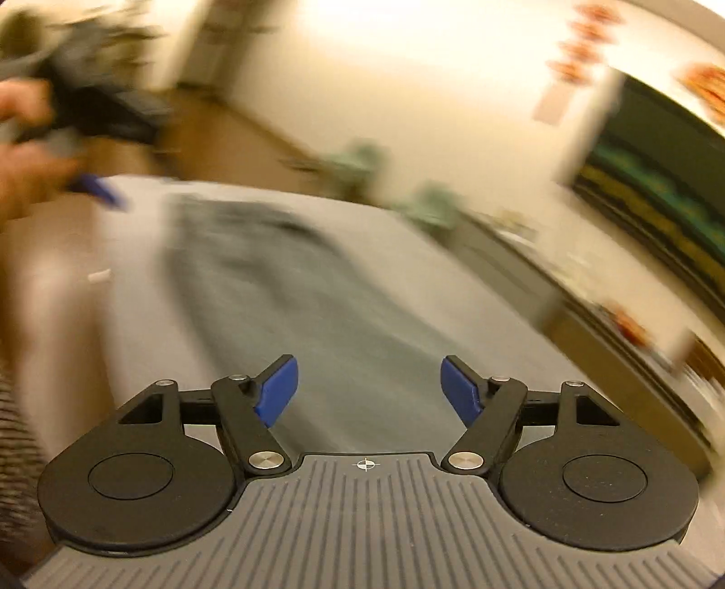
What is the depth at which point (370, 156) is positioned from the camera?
2602 millimetres

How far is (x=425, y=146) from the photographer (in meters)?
2.280

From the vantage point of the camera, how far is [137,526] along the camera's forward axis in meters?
0.038

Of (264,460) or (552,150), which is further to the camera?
(552,150)

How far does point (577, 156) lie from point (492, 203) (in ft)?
2.152

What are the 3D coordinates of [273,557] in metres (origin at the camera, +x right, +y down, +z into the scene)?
(-0.015, 0.040, 0.040)

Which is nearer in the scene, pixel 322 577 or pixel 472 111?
pixel 322 577

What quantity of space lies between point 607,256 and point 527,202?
597 millimetres

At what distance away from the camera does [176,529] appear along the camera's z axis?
0.132 feet

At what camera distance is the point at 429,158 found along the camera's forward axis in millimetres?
2270

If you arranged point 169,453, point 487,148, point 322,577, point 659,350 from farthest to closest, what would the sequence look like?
point 487,148 → point 659,350 → point 169,453 → point 322,577

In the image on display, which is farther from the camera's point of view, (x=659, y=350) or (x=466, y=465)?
(x=659, y=350)

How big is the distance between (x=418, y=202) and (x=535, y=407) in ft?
7.959

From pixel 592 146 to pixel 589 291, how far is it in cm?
85.6

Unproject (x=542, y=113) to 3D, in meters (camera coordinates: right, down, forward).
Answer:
(1.084, -1.199, 1.687)

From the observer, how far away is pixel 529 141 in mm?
1782

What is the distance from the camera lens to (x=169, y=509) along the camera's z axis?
0.044 meters

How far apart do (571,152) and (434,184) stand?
99.8 centimetres

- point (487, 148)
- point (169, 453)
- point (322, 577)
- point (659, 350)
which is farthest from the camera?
point (487, 148)

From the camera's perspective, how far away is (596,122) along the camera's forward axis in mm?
1458

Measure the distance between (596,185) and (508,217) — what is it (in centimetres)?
61.4

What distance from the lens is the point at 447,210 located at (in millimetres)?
2227

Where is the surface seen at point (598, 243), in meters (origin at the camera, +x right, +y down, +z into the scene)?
(1.307, -0.343, 1.595)
